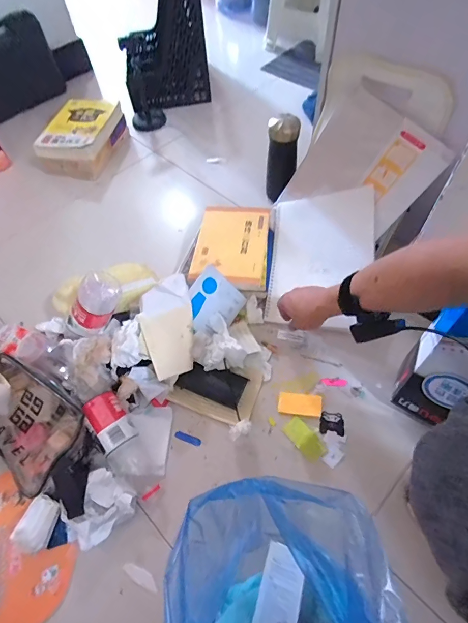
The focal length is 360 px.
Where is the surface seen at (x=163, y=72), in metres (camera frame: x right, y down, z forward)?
(-0.186, -0.629, 0.943)

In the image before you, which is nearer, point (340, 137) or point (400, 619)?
point (400, 619)

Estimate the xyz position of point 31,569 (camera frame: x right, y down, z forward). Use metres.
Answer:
(-0.297, 0.378, 0.526)

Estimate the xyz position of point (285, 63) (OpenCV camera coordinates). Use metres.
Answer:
(0.145, -0.703, 1.015)

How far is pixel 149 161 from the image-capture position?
93.8cm

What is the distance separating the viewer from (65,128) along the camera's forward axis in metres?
0.878

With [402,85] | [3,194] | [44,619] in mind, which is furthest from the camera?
[3,194]

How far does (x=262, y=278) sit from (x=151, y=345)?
246 millimetres

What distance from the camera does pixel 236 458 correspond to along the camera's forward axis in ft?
1.983

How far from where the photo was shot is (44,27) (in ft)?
3.157

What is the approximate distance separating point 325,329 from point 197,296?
0.254 meters

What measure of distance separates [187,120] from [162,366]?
2.423 feet

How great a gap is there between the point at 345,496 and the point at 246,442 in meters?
0.264

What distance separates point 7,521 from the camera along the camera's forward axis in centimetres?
56.1

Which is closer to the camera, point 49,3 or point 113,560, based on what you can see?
point 113,560

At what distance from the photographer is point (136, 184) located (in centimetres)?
91.1

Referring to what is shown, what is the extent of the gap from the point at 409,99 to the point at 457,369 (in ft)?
1.399

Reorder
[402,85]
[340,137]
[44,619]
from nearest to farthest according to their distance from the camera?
[44,619] → [402,85] → [340,137]

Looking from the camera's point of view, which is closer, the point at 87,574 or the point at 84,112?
the point at 87,574

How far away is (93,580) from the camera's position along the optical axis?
1.691 feet

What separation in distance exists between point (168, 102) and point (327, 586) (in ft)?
3.569

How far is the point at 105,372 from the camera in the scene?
624 millimetres

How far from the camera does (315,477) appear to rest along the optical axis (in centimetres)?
57.7
